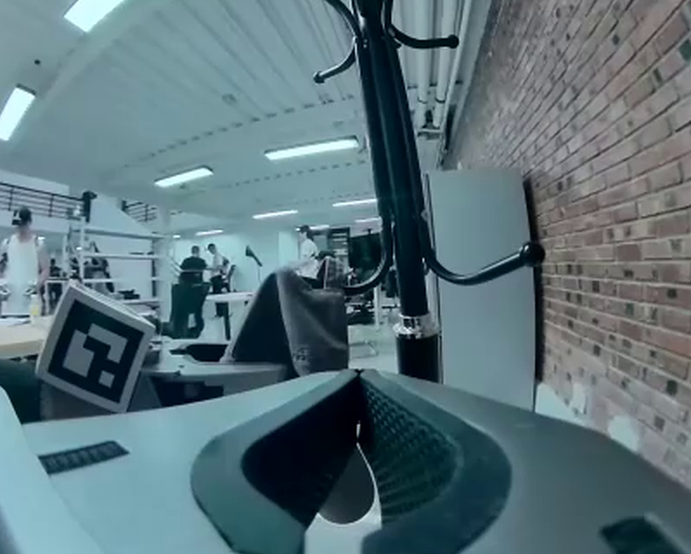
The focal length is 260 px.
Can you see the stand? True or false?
true
